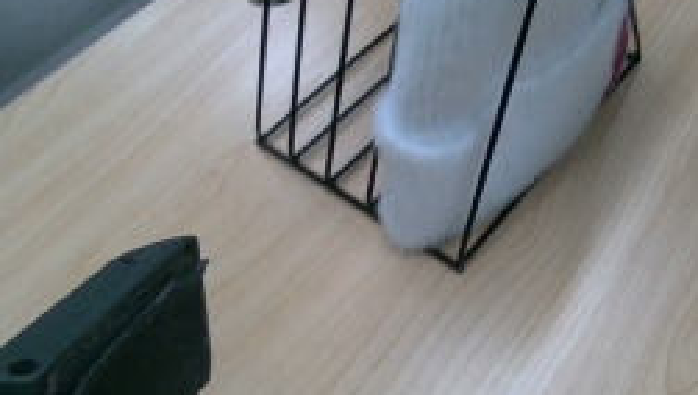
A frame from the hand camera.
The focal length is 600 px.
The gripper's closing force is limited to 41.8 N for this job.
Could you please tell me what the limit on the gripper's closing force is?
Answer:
The gripper's closing force is limited to 41.8 N.
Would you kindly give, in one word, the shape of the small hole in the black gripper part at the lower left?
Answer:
Round
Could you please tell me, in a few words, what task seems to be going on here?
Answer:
Placing or removing a fuzzy white item in a rack
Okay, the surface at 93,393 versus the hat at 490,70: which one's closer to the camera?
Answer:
The surface at 93,393 sits closer.
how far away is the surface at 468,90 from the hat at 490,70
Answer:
Roughly 0.5 in in a straight line.
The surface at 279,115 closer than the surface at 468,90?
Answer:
Nope.
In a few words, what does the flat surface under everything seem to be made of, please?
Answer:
Light wood or wood-look laminate
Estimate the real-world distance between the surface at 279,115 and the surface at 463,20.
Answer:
I'd say 7.6 in.
